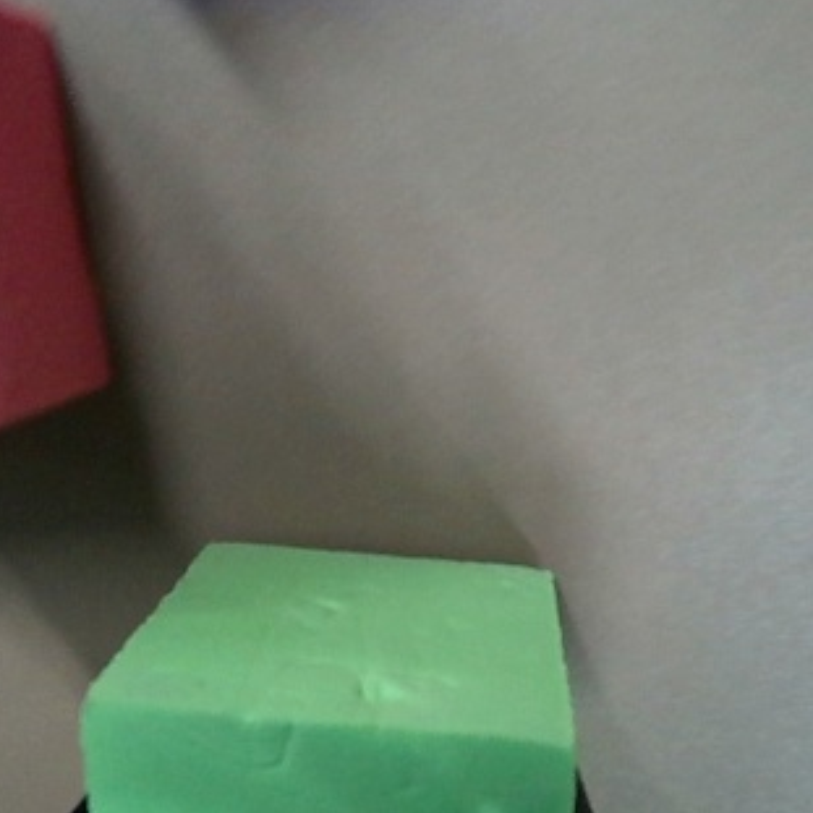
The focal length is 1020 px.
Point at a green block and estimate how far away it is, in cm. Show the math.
Location: (328, 738)
Opposite edges: (90, 805), (571, 805)
Apparent size = 571 − 90 = 481 px
Physical size ≈ 5.8 cm
Distance = focal length × physical size ÷ apparent size = 1020 × 5.8 ÷ 481 = 12.3 cm
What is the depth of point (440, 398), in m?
0.17
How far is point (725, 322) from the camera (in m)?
0.16
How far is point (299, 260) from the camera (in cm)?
16.8
